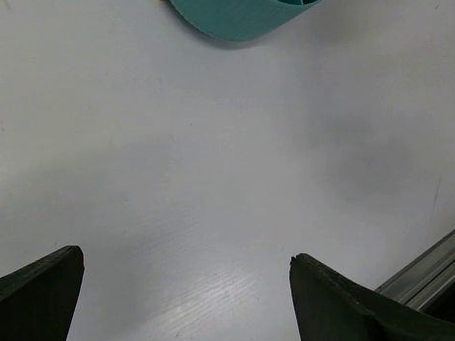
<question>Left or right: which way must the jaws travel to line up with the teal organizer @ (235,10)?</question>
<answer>Right</answer>
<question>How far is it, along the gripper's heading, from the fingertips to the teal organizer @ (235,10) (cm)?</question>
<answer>22.9cm</answer>
